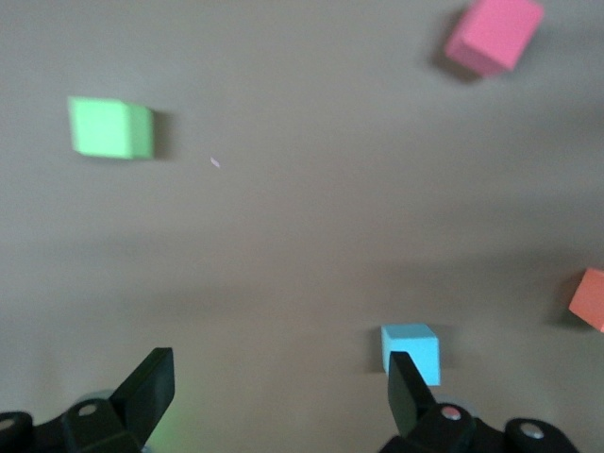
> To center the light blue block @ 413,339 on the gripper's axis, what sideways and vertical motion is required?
right: 5.7 in, down: 3.8 in
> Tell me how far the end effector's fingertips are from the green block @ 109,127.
14.1 in
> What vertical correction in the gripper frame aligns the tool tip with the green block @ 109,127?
up: 6.1 in
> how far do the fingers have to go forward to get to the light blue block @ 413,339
10.9 in
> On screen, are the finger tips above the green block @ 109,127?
no
